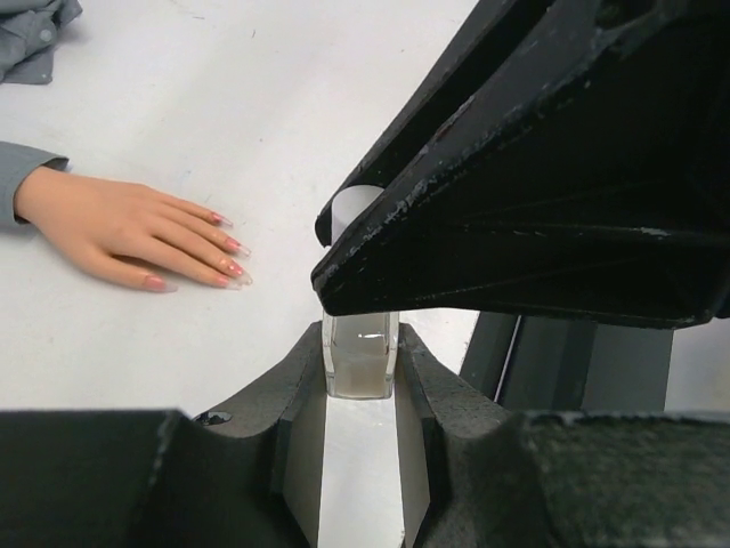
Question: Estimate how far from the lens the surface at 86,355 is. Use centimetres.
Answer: 34.2 cm

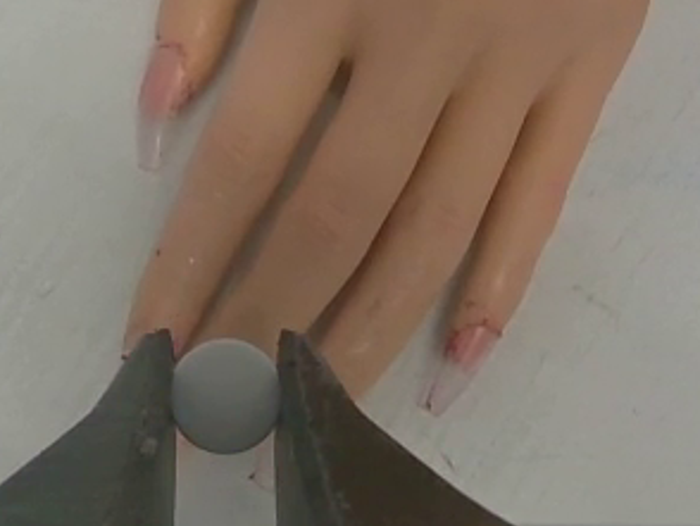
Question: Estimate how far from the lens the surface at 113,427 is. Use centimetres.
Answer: 10.1 cm

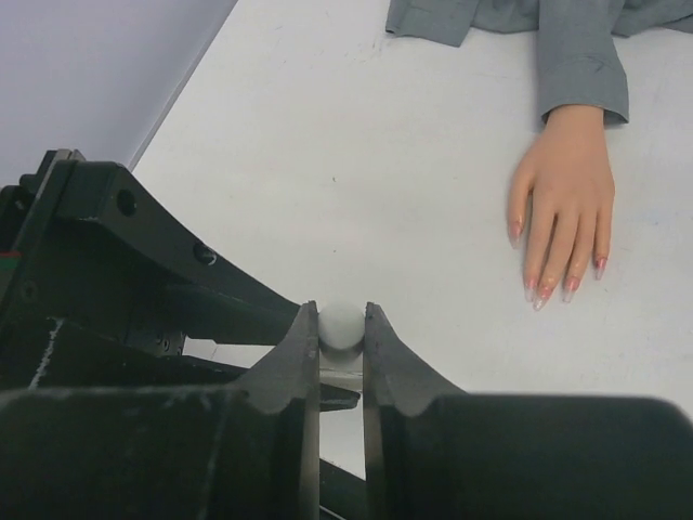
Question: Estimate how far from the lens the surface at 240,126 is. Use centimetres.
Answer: 55.3 cm

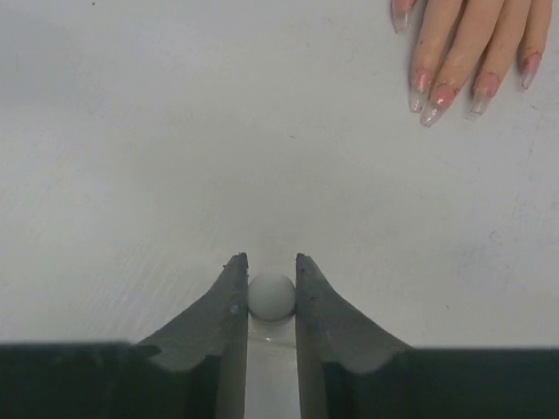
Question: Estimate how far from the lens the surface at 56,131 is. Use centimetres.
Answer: 23.3 cm

